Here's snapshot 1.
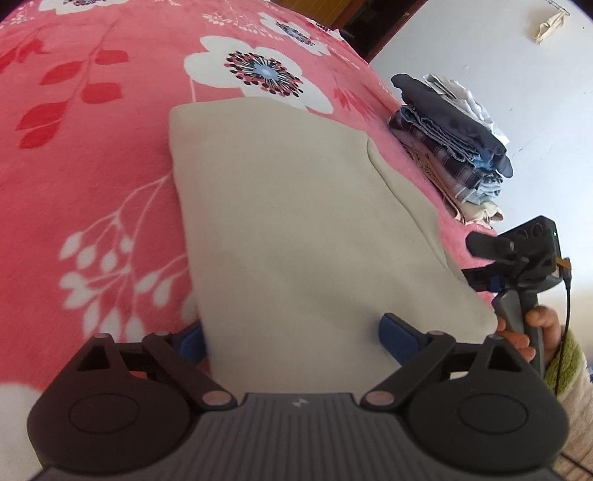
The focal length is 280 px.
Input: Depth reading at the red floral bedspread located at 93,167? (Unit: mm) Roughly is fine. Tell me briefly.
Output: 151 mm or so.
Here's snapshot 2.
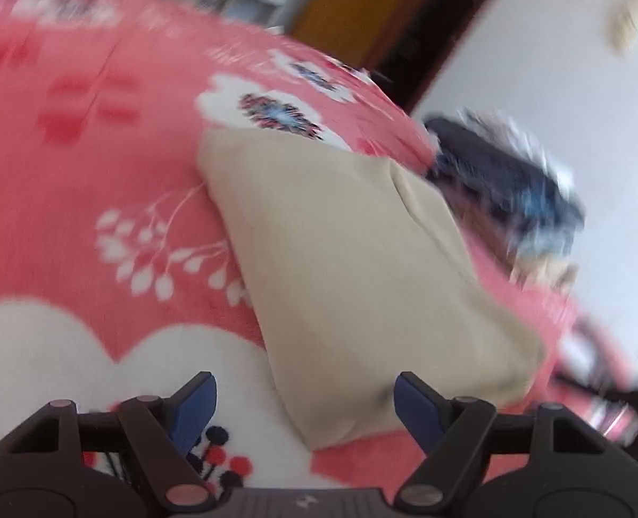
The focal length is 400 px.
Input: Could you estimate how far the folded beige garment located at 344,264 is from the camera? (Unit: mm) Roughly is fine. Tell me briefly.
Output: About 230 mm from the camera.
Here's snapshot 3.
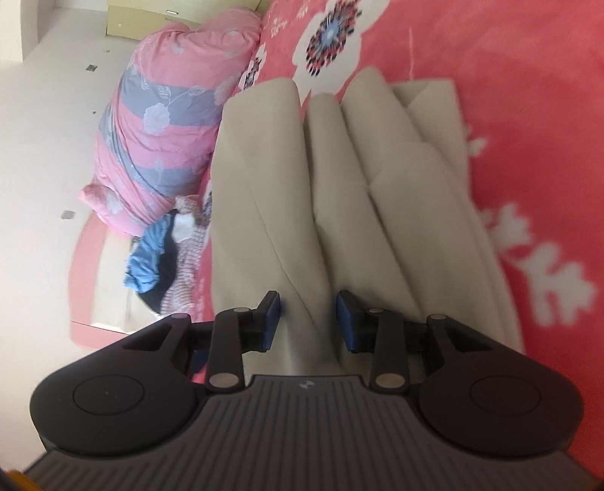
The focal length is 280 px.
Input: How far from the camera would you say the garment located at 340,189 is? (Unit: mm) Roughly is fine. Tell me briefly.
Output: 144 mm, roughly.
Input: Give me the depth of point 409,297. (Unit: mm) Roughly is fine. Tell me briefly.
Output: 115 mm.
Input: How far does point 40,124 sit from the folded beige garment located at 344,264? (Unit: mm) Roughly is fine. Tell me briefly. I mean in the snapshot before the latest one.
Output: 286 mm
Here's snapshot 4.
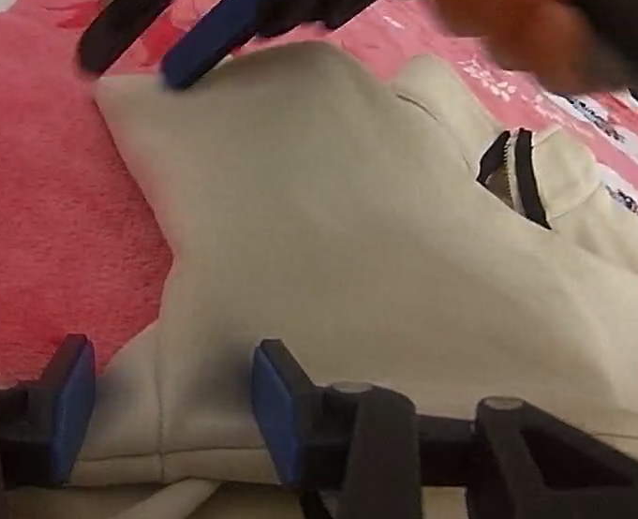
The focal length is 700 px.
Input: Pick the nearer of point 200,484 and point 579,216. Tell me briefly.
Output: Point 200,484, I think.
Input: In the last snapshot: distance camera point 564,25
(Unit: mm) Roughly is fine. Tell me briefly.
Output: It's 164 mm away.
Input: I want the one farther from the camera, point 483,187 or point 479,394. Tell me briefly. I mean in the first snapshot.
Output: Probably point 483,187.
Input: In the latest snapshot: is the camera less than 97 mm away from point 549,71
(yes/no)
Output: No.
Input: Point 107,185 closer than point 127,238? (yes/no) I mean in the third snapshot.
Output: Yes.
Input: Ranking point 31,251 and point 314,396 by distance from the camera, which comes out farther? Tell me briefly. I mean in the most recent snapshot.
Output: The more distant is point 31,251.
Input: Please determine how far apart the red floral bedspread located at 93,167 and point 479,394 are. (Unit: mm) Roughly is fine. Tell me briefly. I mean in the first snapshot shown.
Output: Just about 239 mm.
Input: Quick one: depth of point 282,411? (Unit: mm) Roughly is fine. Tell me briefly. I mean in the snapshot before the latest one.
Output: Close to 48 mm.
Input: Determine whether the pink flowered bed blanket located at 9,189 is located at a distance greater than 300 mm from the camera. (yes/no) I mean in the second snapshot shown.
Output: No.
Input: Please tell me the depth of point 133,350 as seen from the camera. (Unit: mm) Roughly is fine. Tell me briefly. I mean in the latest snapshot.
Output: It's about 156 mm away.
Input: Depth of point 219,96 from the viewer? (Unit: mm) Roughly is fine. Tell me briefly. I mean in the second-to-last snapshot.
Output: Roughly 853 mm.
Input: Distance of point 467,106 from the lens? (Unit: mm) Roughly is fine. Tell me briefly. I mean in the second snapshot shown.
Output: I'd say 1886 mm.
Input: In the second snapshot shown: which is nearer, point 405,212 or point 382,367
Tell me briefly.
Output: Point 382,367 is nearer the lens.
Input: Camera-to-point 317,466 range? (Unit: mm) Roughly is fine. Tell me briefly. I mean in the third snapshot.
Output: Roughly 35 mm.
